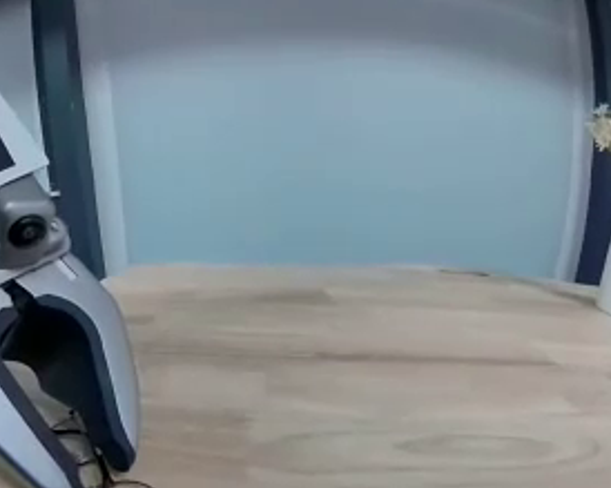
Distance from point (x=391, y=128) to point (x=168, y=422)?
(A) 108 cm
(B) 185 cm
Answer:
(A)
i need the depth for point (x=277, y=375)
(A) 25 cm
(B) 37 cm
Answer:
(A)
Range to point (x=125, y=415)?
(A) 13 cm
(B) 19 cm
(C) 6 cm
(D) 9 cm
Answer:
(A)
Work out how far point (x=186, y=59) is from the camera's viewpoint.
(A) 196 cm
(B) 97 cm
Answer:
(B)
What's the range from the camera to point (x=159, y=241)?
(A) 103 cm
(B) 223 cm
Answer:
(A)
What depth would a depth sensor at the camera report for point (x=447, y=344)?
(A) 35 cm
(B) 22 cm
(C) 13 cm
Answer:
(A)
